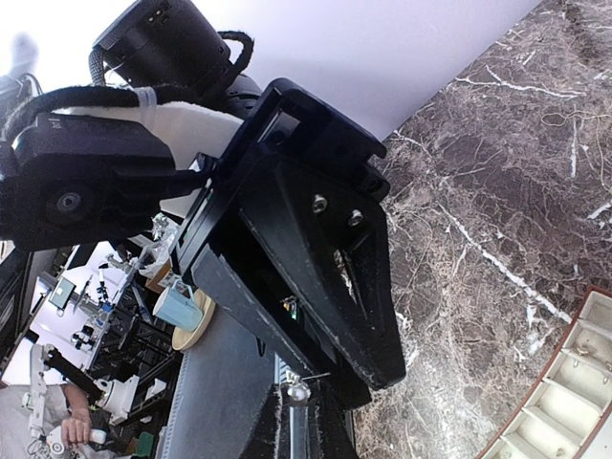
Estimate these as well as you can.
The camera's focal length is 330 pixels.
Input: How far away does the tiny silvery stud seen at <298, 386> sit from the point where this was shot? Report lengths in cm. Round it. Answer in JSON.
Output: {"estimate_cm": 9}
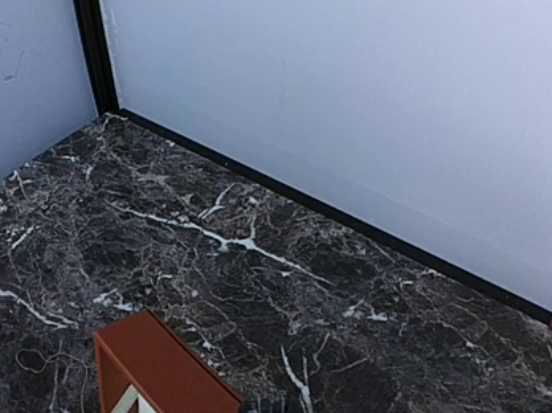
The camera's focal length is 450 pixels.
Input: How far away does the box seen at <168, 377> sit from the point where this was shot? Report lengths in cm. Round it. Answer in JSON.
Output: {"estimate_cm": 16}
